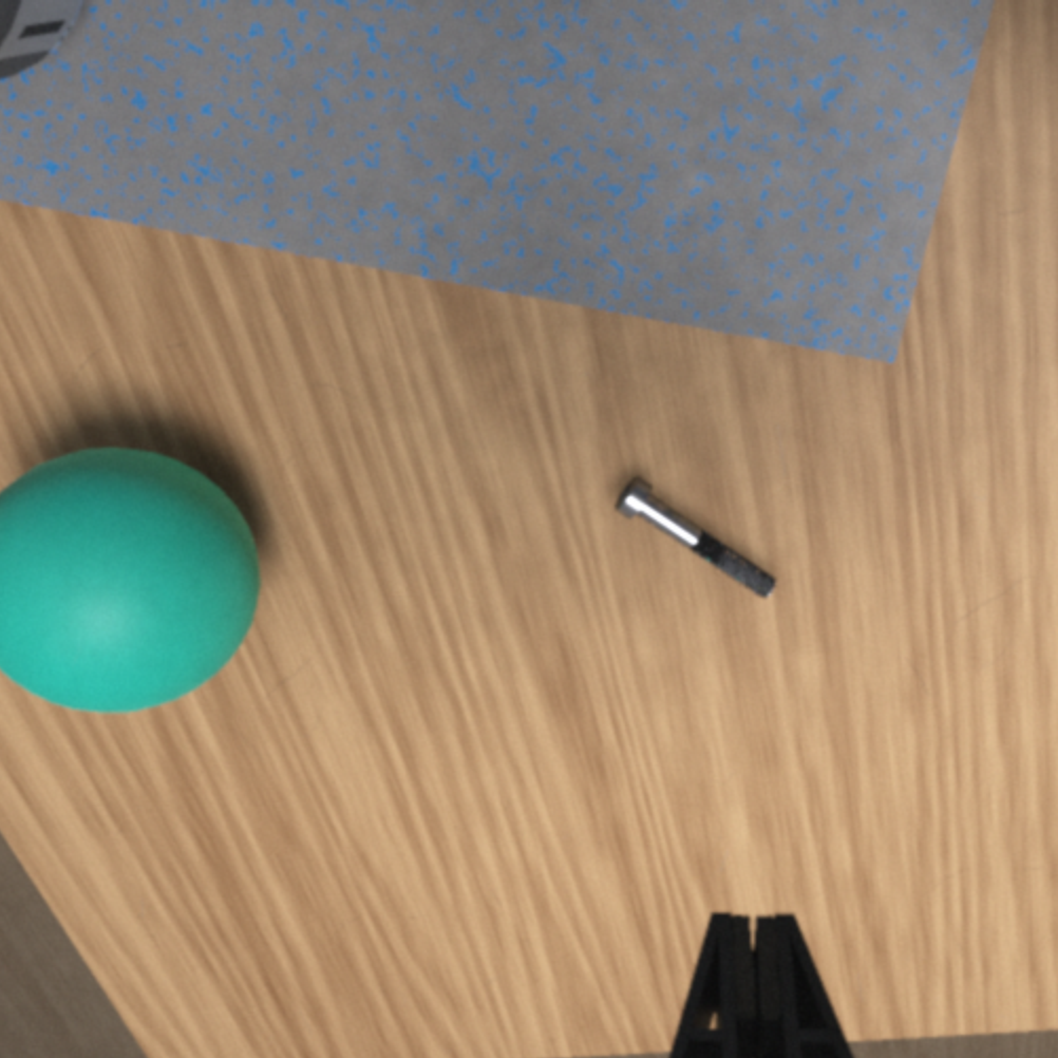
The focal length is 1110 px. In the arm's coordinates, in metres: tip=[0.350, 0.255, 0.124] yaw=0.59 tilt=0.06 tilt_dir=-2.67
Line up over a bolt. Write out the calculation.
Bolt: at (691, 537)
Spot straight below the gripper: (758, 506)
Error right in the image ≈ -0.014 m
Error up in the image ≈ -0.005 m
Image right, in the arm's axes = (cos(yaw), sin(yaw)) = (cos(0.59), sin(0.59)) = (0.831, 0.556)
Image up, in the arm's axes = (-sin(yaw), cos(yaw)) = (-0.556, 0.831)
Move = error right × image right + error up × image up = -0.014 × (0.831, 0.556) + (-0.005) × (-0.556, 0.831) = (-0.009, -0.012) m
Target = tip + move = (0.350, 0.255) + (-0.009, -0.012) = (0.341, 0.243) m
Distance to move = √((-0.009)² + (-0.012)²) = 0.015 m
Lined up to begin with (within 0.02 m)? 0.015 < 0.02, so yes
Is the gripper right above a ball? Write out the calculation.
Ball: at (110, 579)
Spot straight below the gripper: (758, 506)
Error right in the image ≈ -0.124 m
Error up in the image ≈ 0.002 m
Image right, in the arm's axes = (cos(yaw), sin(yaw)) = (cos(0.59), sin(0.59)) = (0.831, 0.556)
Image up, in the arm's axes = (-sin(yaw), cos(yaw)) = (-0.556, 0.831)
Move = error right × image right + error up × image up = -0.124 × (0.831, 0.556) + 0.002 × (-0.556, 0.831) = (-0.104, -0.067) m
Target = tip + move = (0.350, 0.255) + (-0.104, -0.067) = (0.246, 0.188) m
Distance to move = √((-0.104)² + (-0.067)²) = 0.124 m
Lined up (within 0.02 m)? 0.124 ≥ 0.02, so no
